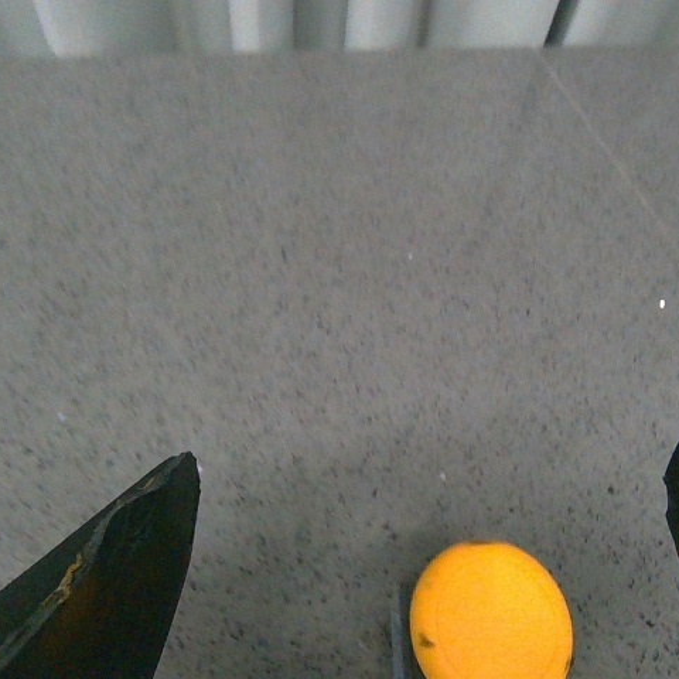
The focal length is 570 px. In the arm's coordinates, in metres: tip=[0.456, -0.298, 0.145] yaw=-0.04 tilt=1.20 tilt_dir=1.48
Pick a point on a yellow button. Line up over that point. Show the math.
Yellow button: pixel (492, 611)
Going straight down, the gripper lands at: (349, 618)
Offset right in the picture ~ 0.027 m
Offset up in the picture ~ -0.012 m
Picture right, in the arm's axes = (cos(yaw), sin(yaw)) = (cos(-0.04), sin(-0.04)) = (0.999, -0.040)
Picture up, in the arm's axes = (-sin(yaw), cos(yaw)) = (0.040, 0.999)
Move = offset right * picture right + offset up * picture up = 0.027 * (0.999, -0.040) + (-0.012) * (0.040, 0.999) = (0.026, -0.013) m
Target = tip + move = (0.456, -0.298) + (0.026, -0.013) = (0.482, -0.311) m
Length of the move = sqrt(0.026**2 + (-0.013)**2) = 0.029 m
Lined up before the move (within 0.02 m)? 0.029 >= 0.02, so no
